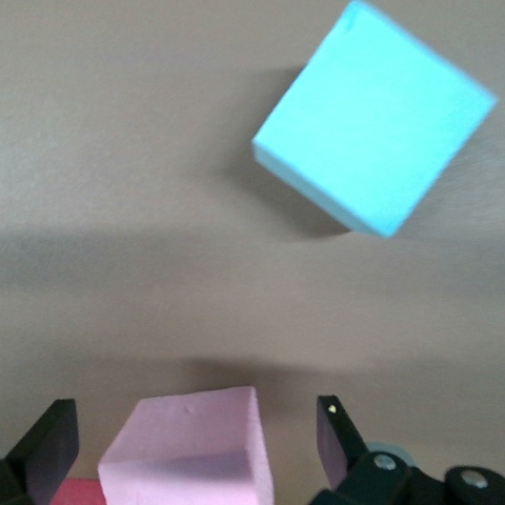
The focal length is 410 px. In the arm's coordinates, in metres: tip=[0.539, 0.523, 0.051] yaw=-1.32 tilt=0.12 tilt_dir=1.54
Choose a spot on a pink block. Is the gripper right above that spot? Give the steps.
Pink block: pixel (186, 449)
Spot straight below the gripper: (215, 358)
Gap right in the picture ≈ -0.003 m
Gap up in the picture ≈ -0.015 m
Picture right, in the arm's axes = (cos(yaw), sin(yaw)) = (cos(-1.32), sin(-1.32)) = (0.248, -0.969)
Picture up, in the arm's axes = (-sin(yaw), cos(yaw)) = (0.969, 0.248)
Move = gap right × picture right + gap up × picture up = -0.003 × (0.248, -0.969) + (-0.015) × (0.969, 0.248) = (-0.015, -0.001) m
Goal = tip + move = (0.539, 0.523) + (-0.015, -0.001) = (0.524, 0.522) m
Distance to move = √((-0.015)² + (-0.001)²) = 0.015 m
Lined up (within 0.02 m)? 0.015 < 0.02, so yes
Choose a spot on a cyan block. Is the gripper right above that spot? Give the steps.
Cyan block: pixel (378, 113)
Spot straight below the gripper: (215, 358)
Gap right in the picture ≈ 0.067 m
Gap up in the picture ≈ 0.110 m
Picture right, in the arm's axes = (cos(yaw), sin(yaw)) = (cos(-1.32), sin(-1.32)) = (0.248, -0.969)
Picture up, in the arm's axes = (-sin(yaw), cos(yaw)) = (0.969, 0.248)
Move = gap right × picture right + gap up × picture up = 0.067 × (0.248, -0.969) + 0.110 × (0.969, 0.248) = (0.123, -0.038) m
Goal = tip + move = (0.539, 0.523) + (0.123, -0.038) = (0.662, 0.485) m
Distance to move = √(0.123² + (-0.038)²) = 0.129 m
Lined up (within 0.02 m)? 0.129 ≥ 0.02, so no
